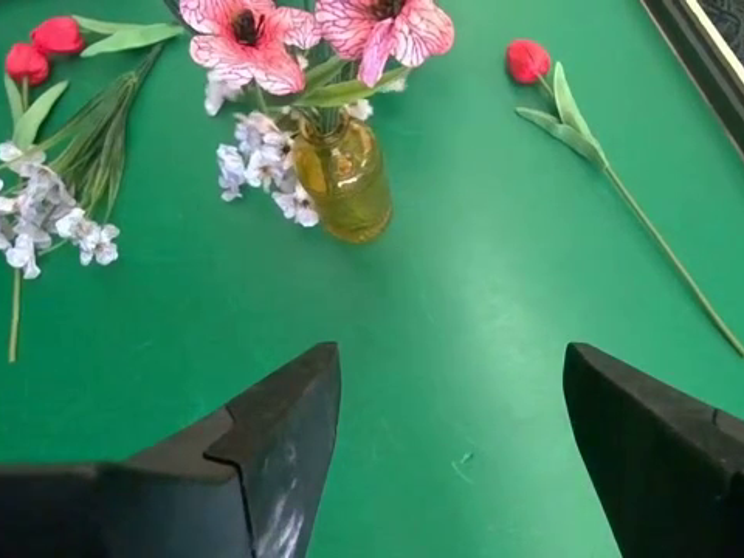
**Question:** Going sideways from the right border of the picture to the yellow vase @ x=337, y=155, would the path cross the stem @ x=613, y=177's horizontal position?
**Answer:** yes

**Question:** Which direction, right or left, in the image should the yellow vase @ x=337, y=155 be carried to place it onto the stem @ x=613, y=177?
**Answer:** right

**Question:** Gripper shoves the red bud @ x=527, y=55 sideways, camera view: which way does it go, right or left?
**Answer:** right

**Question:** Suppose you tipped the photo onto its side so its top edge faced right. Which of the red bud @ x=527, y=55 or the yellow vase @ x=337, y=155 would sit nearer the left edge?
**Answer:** the yellow vase

